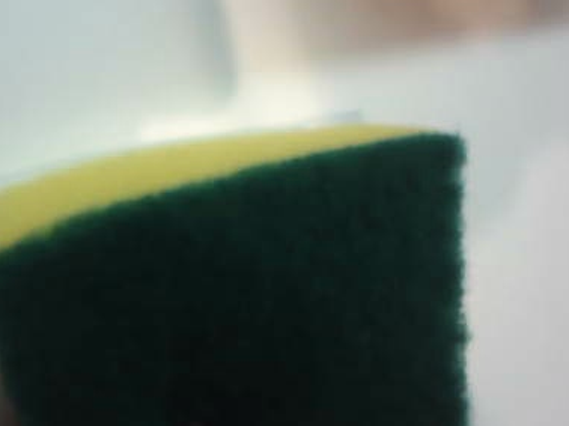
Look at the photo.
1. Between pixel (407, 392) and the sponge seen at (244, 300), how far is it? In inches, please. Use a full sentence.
The segment joining the sponge seen at (244, 300) and pixel (407, 392) has a length of 1.2 in.
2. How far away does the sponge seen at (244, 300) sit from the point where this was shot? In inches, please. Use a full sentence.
From the viewpoint of this photo, the sponge seen at (244, 300) is 3.3 in away.
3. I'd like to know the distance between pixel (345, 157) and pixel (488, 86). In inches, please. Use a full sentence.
The distance separating pixel (345, 157) and pixel (488, 86) is roughly 3.0 in.
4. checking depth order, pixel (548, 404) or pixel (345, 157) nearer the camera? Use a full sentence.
Of pixel (548, 404) and pixel (345, 157), the one in front from the camera's view is pixel (345, 157).
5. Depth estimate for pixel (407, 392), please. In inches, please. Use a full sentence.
Pixel (407, 392) has a depth from the camera of 3.9 in.
